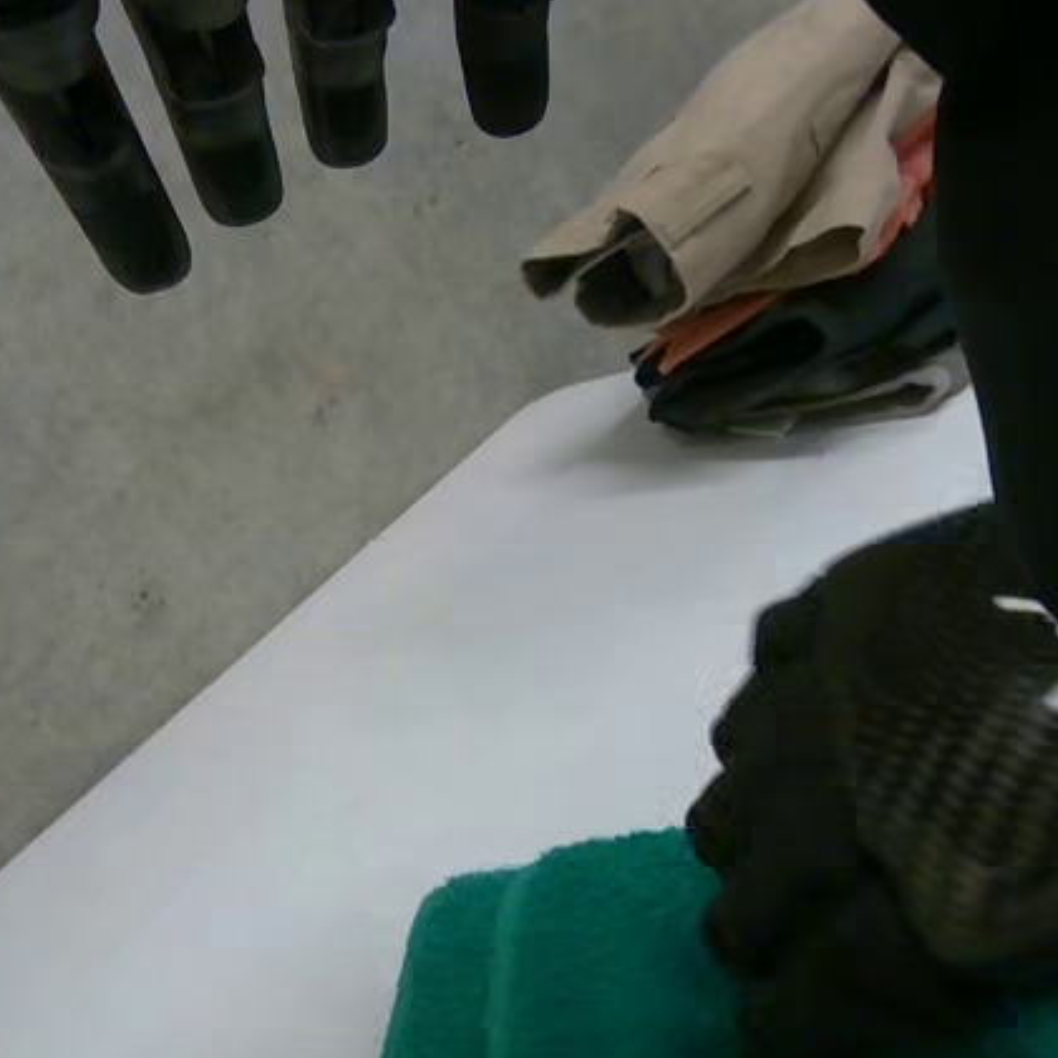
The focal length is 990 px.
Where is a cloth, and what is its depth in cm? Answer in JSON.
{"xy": [767, 190], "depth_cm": 50.4}
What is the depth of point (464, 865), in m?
0.377
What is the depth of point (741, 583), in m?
0.468
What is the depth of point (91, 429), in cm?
64.7
